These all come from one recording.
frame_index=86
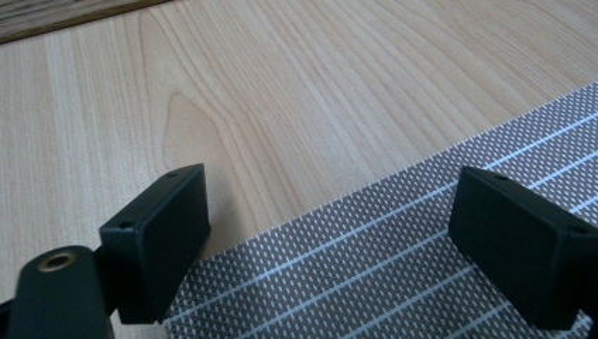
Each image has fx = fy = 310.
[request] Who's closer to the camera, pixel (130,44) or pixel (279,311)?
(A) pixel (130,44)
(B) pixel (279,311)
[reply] B
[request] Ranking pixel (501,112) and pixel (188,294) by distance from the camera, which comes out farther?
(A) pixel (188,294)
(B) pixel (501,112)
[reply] B
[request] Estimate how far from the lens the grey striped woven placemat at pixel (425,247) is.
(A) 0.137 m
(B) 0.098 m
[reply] B
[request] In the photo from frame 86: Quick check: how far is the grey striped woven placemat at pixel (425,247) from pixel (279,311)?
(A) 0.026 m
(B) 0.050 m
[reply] B
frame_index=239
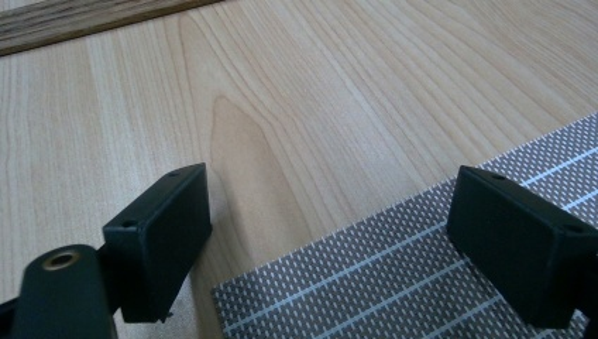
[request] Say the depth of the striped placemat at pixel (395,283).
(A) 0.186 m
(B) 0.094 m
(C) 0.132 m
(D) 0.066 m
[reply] B
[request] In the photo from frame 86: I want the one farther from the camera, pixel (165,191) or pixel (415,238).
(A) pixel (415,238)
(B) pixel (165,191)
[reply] A
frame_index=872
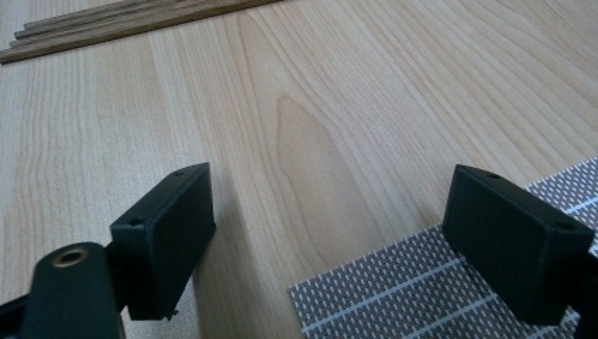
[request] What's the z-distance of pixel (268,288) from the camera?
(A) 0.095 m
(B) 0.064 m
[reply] A
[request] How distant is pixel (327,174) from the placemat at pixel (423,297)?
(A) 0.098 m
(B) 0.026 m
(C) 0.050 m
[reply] C
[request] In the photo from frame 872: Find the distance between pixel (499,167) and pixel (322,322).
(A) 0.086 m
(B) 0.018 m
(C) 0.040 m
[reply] A
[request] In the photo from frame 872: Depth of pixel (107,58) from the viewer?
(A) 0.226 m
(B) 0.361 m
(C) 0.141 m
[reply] C
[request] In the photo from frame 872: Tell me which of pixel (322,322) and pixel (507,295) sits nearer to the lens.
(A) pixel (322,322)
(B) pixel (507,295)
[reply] B
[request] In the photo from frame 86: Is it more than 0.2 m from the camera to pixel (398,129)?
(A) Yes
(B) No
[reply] B
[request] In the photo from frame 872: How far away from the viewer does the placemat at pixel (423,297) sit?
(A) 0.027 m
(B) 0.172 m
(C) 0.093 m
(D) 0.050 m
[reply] C
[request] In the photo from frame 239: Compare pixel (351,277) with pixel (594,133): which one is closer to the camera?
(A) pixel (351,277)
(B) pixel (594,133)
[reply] A
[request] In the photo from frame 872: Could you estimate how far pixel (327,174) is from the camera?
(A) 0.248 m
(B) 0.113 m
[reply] B
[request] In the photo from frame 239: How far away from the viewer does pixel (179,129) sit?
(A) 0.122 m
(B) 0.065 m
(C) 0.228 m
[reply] A
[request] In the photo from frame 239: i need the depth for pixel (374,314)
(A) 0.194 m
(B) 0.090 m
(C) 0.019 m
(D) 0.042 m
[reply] B
